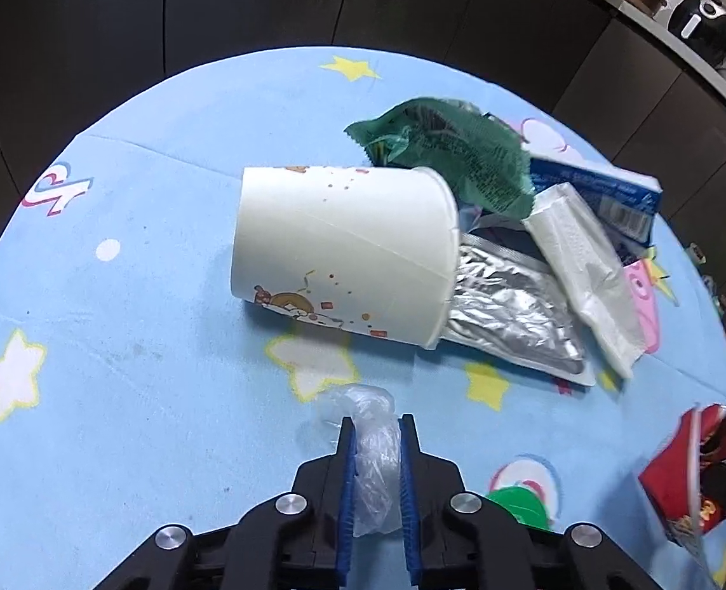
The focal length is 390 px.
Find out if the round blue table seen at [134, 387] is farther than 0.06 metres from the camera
Yes.
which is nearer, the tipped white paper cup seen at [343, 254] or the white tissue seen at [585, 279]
The tipped white paper cup.
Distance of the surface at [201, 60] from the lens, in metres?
0.575 metres.
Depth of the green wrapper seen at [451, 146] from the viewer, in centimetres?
17.9 centimetres.
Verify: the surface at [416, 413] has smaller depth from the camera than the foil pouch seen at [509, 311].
Yes.
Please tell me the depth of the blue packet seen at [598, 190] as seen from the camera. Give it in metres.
0.185 metres.
